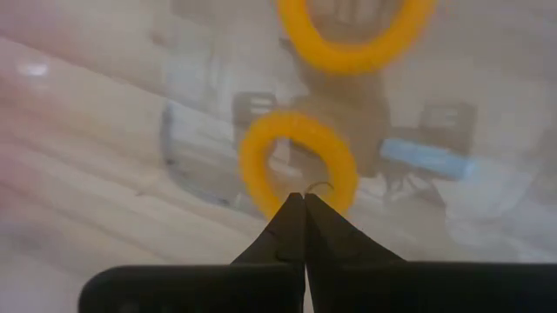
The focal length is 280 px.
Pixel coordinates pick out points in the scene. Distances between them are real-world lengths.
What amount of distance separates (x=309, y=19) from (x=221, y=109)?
54 millimetres

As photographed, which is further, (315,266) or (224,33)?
(224,33)

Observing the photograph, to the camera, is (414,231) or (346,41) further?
(414,231)

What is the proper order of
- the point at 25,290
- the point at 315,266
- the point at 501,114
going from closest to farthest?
the point at 315,266 < the point at 501,114 < the point at 25,290

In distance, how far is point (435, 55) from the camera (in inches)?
4.24

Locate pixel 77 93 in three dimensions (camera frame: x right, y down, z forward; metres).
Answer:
(-0.101, -0.033, 0.142)

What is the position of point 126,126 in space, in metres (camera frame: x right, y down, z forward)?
(-0.076, -0.016, 0.143)

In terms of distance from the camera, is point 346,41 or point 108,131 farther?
point 108,131

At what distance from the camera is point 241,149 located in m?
0.132

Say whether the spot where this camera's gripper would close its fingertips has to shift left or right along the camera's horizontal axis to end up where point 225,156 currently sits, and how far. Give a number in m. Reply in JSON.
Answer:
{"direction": "left", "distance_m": 0.035}

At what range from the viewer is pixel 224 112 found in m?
0.131

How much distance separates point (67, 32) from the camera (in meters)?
0.132

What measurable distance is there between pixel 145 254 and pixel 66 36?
0.124m

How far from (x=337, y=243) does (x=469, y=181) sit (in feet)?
0.287

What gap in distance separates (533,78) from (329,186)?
0.088 meters

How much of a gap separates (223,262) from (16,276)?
0.532ft

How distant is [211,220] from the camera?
152 mm

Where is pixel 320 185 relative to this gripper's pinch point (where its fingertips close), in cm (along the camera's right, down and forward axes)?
(1.1, -0.6, 2.4)

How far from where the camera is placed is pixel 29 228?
0.594ft

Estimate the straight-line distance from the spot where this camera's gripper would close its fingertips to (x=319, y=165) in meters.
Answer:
0.028

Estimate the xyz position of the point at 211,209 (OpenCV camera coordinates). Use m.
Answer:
(-0.034, 0.028, 0.150)

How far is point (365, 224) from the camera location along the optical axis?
5.38 inches

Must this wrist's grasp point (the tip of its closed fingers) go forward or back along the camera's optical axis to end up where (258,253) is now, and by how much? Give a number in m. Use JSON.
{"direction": "back", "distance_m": 0.047}

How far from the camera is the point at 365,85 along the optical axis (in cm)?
11.6

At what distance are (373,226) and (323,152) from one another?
0.047 metres

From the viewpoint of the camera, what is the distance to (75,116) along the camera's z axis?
0.480ft

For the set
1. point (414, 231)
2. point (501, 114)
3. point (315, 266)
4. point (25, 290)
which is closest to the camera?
point (315, 266)
